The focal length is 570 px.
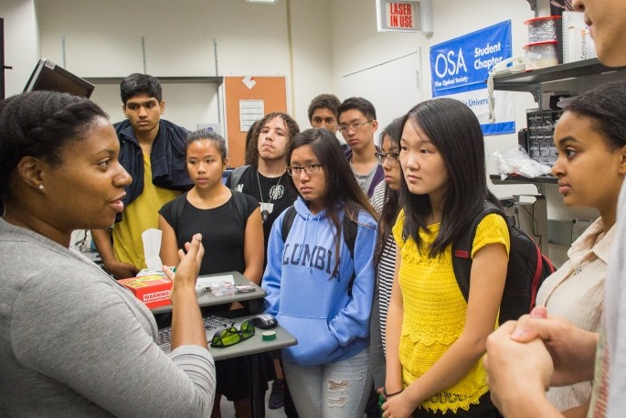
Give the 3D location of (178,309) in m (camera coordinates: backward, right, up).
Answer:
(-1.30, -0.28, -0.21)

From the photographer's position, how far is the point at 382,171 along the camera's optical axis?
2892 millimetres

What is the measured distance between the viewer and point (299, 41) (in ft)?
19.6

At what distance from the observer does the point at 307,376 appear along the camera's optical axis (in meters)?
2.00

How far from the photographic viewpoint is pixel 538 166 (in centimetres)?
246

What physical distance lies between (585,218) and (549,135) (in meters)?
0.40

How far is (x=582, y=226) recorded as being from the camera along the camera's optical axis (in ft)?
7.97

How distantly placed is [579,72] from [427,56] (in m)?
1.88

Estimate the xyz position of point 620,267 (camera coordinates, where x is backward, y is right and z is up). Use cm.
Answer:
(-37, 22, -4)

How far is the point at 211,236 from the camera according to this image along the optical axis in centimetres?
258

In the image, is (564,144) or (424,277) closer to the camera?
(564,144)

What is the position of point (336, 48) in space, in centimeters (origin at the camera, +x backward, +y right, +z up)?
(-592, 26, 169)

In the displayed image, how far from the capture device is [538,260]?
1.51m

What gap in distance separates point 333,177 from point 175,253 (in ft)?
2.90

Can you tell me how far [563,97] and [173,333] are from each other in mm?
2018

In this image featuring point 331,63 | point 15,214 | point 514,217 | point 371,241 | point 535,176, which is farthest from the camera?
point 331,63

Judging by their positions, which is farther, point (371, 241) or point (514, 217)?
point (514, 217)

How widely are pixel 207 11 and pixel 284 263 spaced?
4.33 meters

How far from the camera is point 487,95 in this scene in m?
3.46

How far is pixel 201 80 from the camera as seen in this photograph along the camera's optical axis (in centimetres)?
577

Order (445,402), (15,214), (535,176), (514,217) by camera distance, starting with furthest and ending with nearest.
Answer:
(514,217)
(535,176)
(445,402)
(15,214)

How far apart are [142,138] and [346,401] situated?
1732mm
